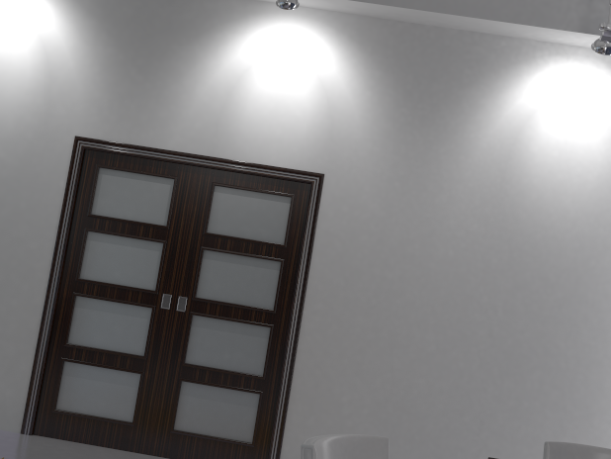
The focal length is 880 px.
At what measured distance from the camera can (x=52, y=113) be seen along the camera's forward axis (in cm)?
609

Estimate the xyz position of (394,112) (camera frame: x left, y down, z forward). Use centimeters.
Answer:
(-62, -81, 602)

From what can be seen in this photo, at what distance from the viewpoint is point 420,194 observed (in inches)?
236

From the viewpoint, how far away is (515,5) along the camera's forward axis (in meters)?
5.73

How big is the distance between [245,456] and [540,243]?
2441mm

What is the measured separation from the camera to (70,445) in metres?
5.88

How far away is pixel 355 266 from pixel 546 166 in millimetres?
1464

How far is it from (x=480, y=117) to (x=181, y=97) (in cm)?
207

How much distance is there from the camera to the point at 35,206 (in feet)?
19.9

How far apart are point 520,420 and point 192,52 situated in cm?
335

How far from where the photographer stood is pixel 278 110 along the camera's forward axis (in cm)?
605

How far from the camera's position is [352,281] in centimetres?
597

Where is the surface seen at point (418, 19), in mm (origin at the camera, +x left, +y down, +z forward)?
(-774, -1438, 5948)

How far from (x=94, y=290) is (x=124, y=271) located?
0.78 feet

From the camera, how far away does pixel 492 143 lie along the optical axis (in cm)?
598

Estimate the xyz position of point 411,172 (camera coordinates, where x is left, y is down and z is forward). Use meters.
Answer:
(-0.73, -0.39, 5.99)

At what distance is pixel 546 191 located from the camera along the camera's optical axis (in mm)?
5959

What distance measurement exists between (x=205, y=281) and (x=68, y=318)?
97 cm
